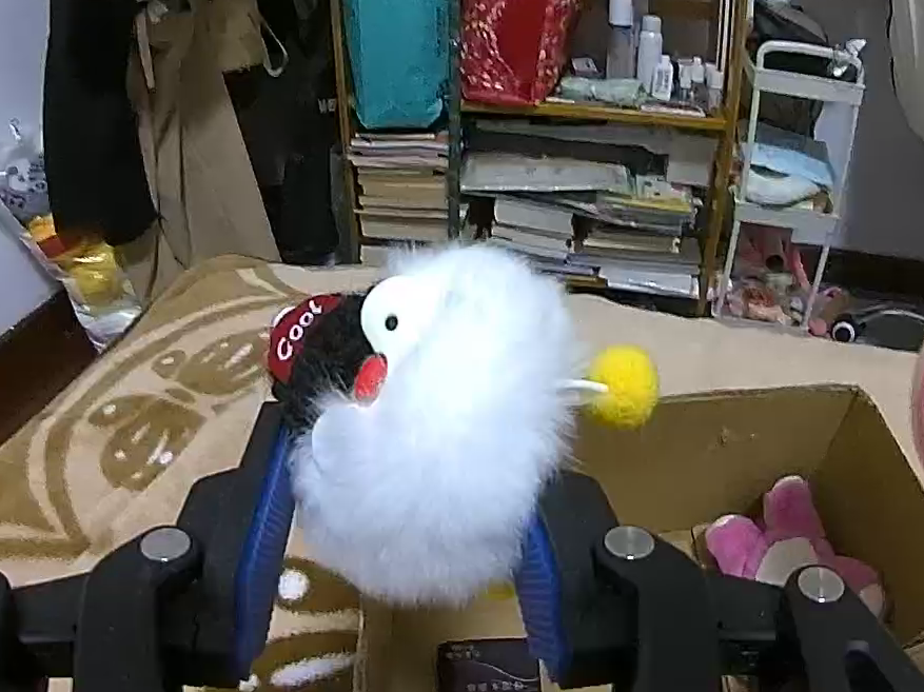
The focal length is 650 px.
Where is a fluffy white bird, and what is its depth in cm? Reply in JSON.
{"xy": [418, 471], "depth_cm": 8.7}
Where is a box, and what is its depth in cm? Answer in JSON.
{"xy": [706, 457], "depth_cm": 28.5}
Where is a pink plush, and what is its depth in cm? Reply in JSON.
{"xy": [787, 542], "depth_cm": 25.3}
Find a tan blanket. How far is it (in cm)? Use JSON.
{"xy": [161, 414], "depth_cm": 45.4}
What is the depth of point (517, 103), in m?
1.044
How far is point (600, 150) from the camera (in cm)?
112.2
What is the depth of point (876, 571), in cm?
22.0
